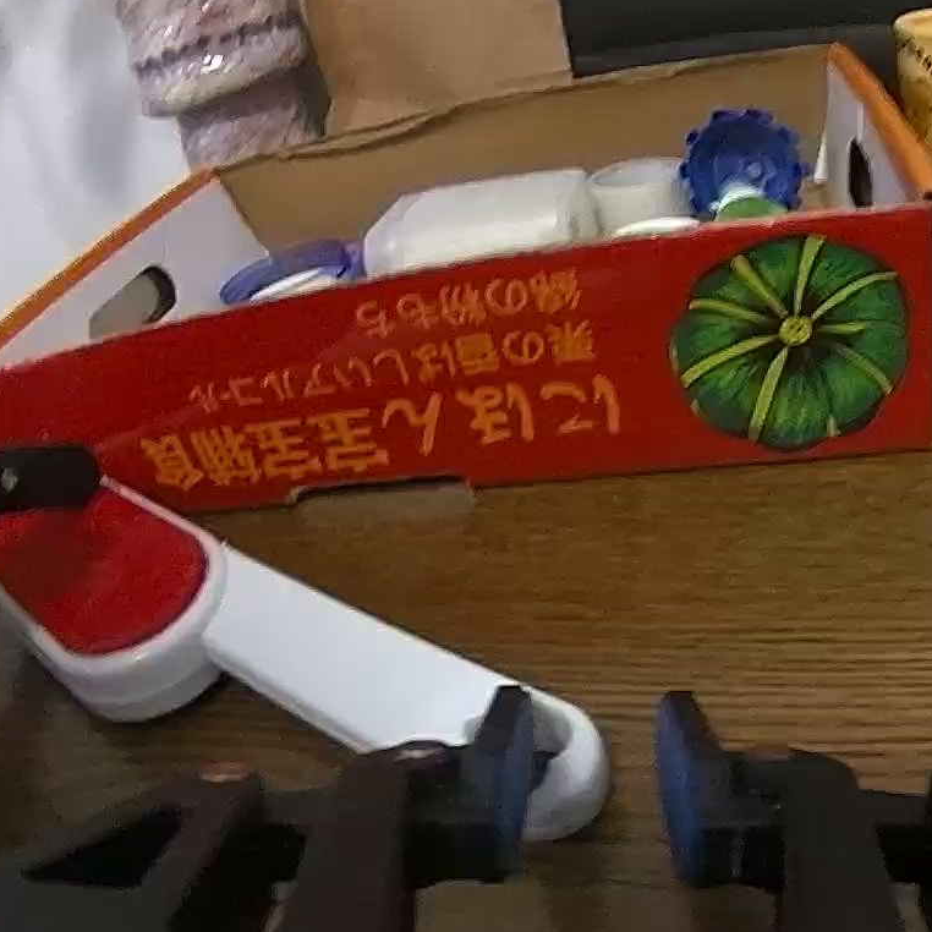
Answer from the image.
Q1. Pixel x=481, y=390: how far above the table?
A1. 1.4 in.

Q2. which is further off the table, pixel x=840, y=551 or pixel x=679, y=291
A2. Pixel x=679, y=291.

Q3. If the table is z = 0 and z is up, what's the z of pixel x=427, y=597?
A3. 0.0 in.

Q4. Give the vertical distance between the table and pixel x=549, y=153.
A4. 1.5 in.

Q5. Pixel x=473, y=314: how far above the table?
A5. 2.3 in.

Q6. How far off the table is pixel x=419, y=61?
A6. 2.9 in.

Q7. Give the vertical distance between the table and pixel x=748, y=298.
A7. 2.1 in.

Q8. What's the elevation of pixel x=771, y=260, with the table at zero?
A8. 2.4 in.

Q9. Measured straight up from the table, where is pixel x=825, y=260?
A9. 2.4 in.

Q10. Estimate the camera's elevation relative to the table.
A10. 5.8 in.

